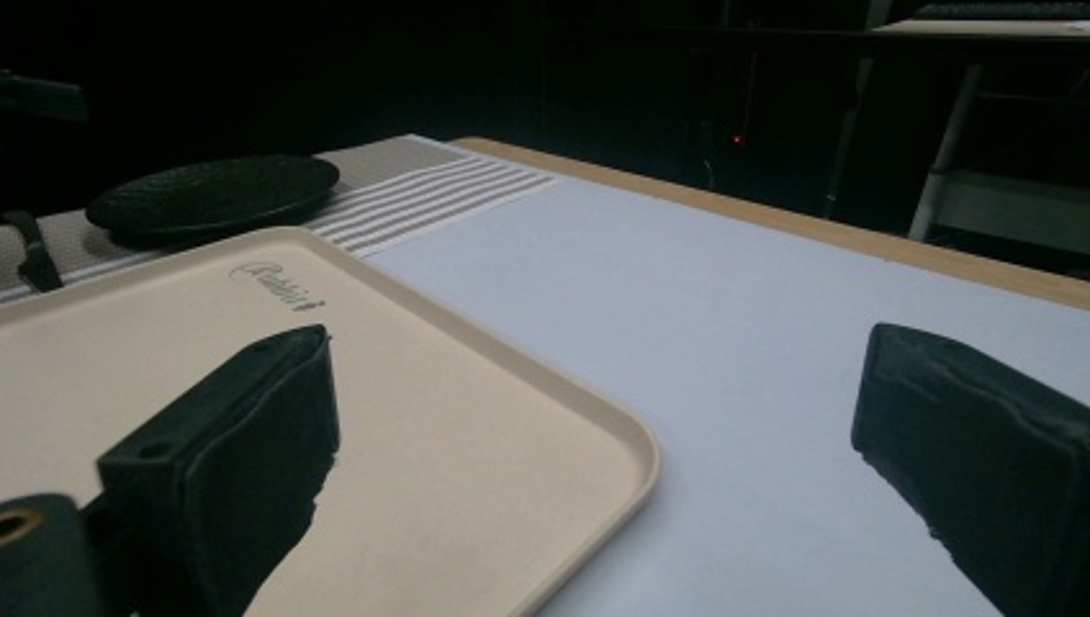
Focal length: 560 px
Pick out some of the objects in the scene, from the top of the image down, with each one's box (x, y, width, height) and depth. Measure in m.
- black plate: [85, 154, 254, 85]; 0.519 m
- striped placemat: [0, 157, 558, 146]; 0.485 m
- beige tray: [0, 229, 658, 388]; 0.233 m

